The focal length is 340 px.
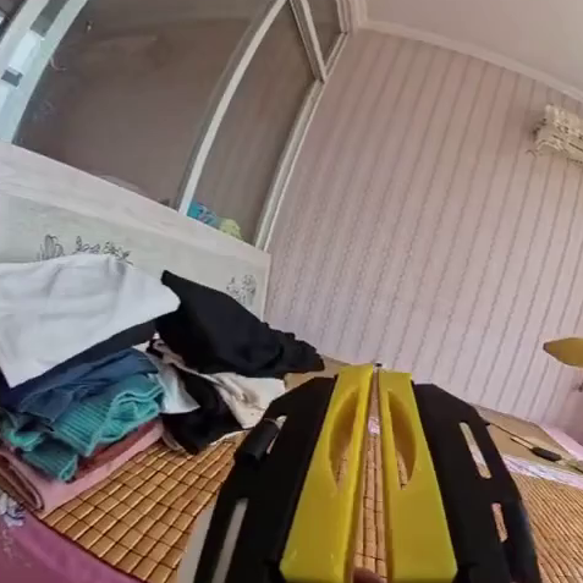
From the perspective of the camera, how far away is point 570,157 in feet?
6.560

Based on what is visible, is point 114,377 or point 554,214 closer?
point 114,377

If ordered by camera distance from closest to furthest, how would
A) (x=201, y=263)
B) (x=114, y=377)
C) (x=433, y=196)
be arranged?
(x=114, y=377)
(x=201, y=263)
(x=433, y=196)

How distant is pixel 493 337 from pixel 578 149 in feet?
5.458

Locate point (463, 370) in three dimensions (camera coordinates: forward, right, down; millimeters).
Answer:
(2174, 1209, 538)

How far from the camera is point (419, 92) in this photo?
2.373m

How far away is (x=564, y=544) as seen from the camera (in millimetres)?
585

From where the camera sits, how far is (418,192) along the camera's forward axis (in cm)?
234.4

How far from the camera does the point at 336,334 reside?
8.054ft

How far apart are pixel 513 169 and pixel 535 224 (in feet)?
1.478

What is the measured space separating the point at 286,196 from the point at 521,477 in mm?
2341

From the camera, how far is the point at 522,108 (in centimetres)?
215.5

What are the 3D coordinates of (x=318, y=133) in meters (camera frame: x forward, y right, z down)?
(2.562, 0.156, -1.213)

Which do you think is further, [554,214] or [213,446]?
[554,214]

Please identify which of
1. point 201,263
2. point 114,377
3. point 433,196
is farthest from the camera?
point 433,196

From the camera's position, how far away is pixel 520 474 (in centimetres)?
102.9

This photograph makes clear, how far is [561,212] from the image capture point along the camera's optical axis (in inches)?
80.48

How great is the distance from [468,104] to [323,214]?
56.29 inches

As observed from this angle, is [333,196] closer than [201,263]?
No

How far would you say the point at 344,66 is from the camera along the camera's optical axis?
8.318 feet

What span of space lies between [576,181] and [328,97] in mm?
2030

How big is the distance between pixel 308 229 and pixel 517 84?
207.8cm

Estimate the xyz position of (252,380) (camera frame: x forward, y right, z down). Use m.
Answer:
(0.874, -0.105, 0.224)
